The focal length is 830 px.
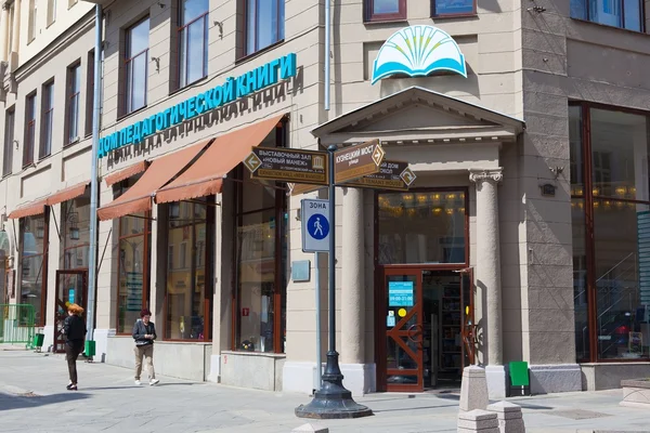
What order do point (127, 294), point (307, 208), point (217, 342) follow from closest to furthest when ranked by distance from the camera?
point (307, 208), point (217, 342), point (127, 294)

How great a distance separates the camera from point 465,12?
16.1 meters

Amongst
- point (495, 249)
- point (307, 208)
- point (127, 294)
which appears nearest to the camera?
point (307, 208)

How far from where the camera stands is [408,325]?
1557cm

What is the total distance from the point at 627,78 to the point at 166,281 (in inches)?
466

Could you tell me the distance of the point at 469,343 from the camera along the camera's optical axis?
49.7 feet

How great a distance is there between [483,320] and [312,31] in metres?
6.51

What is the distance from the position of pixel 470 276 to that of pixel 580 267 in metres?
2.39

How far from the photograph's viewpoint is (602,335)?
16.1 m

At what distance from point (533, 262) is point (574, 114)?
10.8ft

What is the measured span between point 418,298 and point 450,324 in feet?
6.05

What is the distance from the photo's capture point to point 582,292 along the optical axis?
16.0 metres

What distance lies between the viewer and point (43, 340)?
90.7 feet

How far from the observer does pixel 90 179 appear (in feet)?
82.4

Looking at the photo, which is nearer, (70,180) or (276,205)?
(276,205)

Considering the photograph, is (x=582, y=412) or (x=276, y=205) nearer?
(x=582, y=412)

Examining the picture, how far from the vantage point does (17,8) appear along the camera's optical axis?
33.7 m

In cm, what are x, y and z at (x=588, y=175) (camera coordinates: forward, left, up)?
(1642, -520, 80)

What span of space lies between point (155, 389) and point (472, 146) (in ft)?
26.5

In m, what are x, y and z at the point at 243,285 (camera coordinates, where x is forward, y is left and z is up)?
(18.19, 1.79, -1.50)

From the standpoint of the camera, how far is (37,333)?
2842 cm

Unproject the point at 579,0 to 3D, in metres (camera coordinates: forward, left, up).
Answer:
(16.67, -5.08, 4.32)

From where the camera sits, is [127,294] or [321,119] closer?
[321,119]
